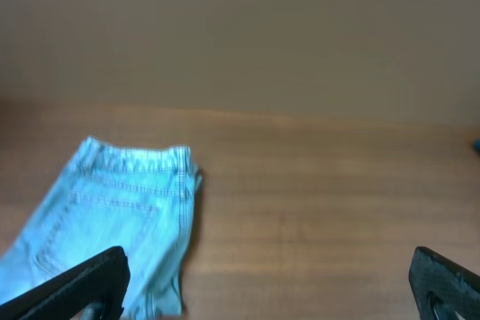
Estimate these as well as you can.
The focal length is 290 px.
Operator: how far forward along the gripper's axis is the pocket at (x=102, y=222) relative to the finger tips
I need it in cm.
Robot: 26.1 cm
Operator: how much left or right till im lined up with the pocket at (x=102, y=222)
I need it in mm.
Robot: left: 243 mm
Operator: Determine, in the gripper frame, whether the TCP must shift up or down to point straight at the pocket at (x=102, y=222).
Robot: down
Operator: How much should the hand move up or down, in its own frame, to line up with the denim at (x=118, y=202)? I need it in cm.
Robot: down: 18.1 cm
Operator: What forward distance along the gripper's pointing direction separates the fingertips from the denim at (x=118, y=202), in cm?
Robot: 29.5 cm
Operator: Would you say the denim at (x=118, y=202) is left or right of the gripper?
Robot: left
